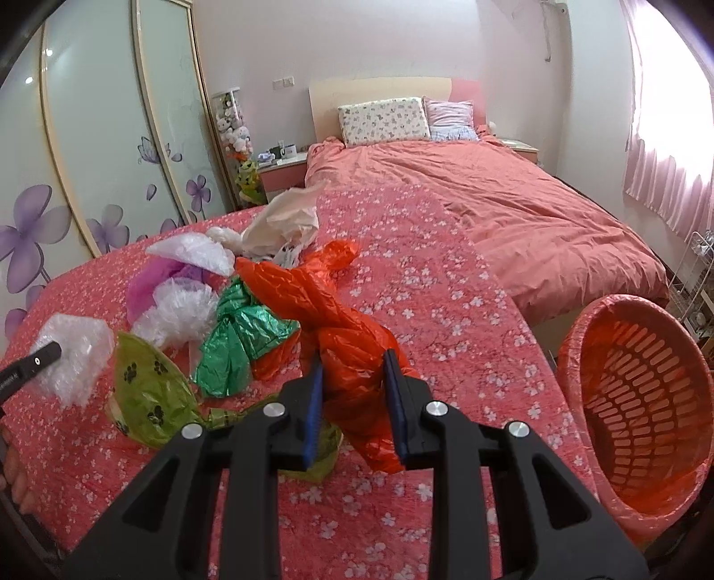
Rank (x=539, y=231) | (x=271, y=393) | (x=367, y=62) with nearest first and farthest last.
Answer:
(x=271, y=393) → (x=539, y=231) → (x=367, y=62)

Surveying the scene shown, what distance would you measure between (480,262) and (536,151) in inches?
99.11

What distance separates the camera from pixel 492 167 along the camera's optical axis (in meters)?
1.311

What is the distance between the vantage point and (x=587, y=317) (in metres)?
0.204

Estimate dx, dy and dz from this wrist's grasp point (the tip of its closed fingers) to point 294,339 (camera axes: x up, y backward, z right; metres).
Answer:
(-0.001, -0.082, -0.050)

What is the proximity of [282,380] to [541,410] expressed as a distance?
0.191 m

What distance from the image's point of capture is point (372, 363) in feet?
0.353

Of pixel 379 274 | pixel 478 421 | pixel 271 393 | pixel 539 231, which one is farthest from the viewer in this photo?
pixel 539 231

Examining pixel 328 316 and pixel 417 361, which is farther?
pixel 417 361

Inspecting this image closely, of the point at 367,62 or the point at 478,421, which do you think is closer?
the point at 478,421

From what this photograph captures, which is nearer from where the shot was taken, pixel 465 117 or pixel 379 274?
pixel 379 274

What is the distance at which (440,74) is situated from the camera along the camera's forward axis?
1728 mm

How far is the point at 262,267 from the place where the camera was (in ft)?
0.428

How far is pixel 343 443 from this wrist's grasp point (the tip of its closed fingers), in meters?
0.064

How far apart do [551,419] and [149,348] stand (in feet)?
0.971

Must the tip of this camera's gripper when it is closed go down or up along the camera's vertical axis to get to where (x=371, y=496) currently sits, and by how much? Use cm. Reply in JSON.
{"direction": "down", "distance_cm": 8.2}

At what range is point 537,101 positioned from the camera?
180.6 centimetres

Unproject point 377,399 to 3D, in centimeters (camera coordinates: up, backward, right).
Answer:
(-4.3, -10.5, 0.9)

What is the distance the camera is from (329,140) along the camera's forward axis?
1.914 metres

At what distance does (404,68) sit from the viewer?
1700mm

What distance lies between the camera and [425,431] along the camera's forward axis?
7.0 centimetres

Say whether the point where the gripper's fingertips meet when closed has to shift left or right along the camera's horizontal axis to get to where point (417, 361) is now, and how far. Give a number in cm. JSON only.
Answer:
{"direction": "right", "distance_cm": 4.5}

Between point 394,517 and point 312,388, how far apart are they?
104mm

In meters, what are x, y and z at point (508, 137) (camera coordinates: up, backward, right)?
(1.532, -2.096, 1.514)

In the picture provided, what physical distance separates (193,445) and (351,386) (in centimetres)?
6.3

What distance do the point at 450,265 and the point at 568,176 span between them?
312.1 cm

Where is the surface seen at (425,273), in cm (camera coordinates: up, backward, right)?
(1.9, -27.2, 7.0)
